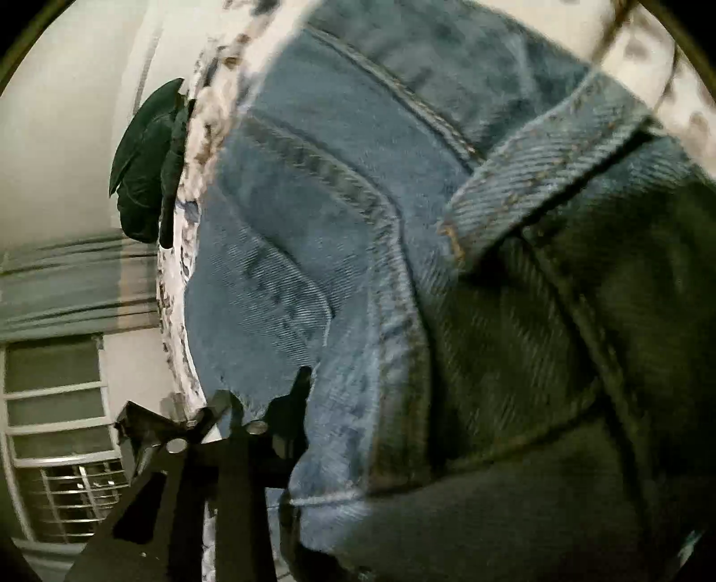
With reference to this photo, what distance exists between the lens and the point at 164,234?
0.637 meters

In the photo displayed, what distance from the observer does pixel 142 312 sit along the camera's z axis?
1727mm

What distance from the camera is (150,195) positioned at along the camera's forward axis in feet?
3.891

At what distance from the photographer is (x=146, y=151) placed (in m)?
0.972

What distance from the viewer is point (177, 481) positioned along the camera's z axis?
5.1 centimetres

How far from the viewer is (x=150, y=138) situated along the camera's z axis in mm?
933

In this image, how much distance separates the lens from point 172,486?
49 mm
